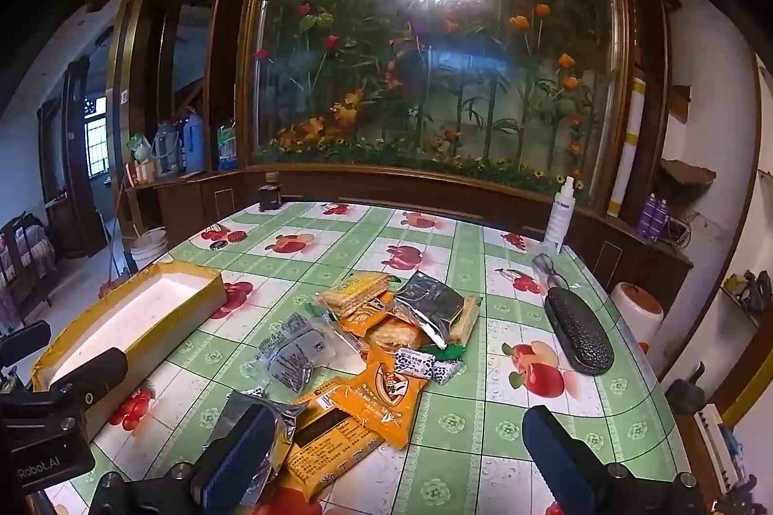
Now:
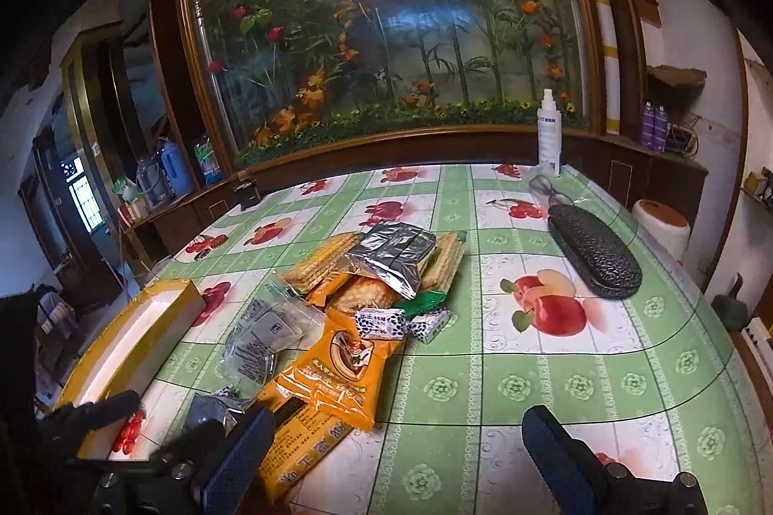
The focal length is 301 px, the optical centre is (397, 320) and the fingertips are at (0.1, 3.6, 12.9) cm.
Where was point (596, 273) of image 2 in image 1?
[578, 353]
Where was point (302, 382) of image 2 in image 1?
[353, 401]
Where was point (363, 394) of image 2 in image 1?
[400, 418]
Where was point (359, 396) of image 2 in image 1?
[398, 419]
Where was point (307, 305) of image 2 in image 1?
[345, 332]
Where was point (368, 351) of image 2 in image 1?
[403, 384]
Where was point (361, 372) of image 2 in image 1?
[397, 400]
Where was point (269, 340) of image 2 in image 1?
[311, 355]
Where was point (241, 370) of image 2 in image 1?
[278, 377]
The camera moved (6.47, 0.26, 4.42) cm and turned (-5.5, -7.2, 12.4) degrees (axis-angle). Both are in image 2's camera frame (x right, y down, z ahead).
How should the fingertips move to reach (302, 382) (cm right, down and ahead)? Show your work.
Same point in image 1: (353, 401)
Lens distortion: small
Without the rotation = (353, 401) rotated by (5.5, 7.2, -12.4) degrees = (406, 374)
Disparity in x = 406 − 302 = 104 px
Pixels from centre = 406 − 397 = 9 px
Depth = (focal length × move right − pixels from centre × move ahead) / disparity = (301 × 6.47 − 9 × 4.42) / 104 = (1947.47 − 39.78) / 104 = 1907.69 / 104 = 18.3 cm
Right of the camera ≈ -6.1 cm
Down from the camera ≈ 4.0 cm
From the fingertips = (right, down, depth) − fingertips = (-6.1, 4.0, 18.3) − (0.1, 3.6, 12.9) = (-6.2, 0.4, 5.4) cm
Would closing now pinch that exact spot? no
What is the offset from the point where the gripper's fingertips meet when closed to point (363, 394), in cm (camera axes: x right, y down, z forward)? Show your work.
Same point in image 1: (400, 418)
Lens distortion: small
Without the rotation = (400, 418) rotated by (5.5, 7.2, -12.4) degrees = (455, 381)
Disparity in x = 455 − 363 = 92 px
Pixels from centre = 455 − 397 = 58 px
Depth = (focal length × move right − pixels from centre × move ahead) / disparity = (301 × 6.47 − 58 × 4.42) / 92 = (1947.47 − 256.36) / 92 = 1691.11 / 92 = 18.4 cm
Right of the camera = (x − centre x) × depth / focal length = (363 − 397) × 18.4 / 301 = -2.1 cm
Down from the camera = (y − centre y) × depth / focal length = (394 − 320) × 18.4 / 301 = 4.5 cm
From the fingertips = (right, down, depth) − fingertips = (-2.1, 4.5, 18.4) − (0.1, 3.6, 12.9) = (-2.2, 0.9, 5.5) cm
Would closing now pinch that exact spot? no
